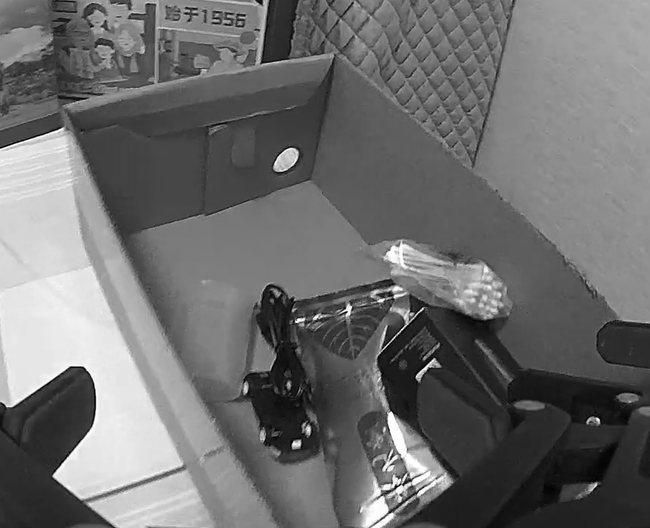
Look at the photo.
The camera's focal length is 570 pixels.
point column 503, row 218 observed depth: 0.336 m
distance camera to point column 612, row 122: 0.735 m
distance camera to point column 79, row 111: 0.326 m
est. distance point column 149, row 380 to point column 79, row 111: 0.174 m
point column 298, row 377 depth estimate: 0.349 m
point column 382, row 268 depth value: 0.459 m
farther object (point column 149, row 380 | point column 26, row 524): Point column 149, row 380
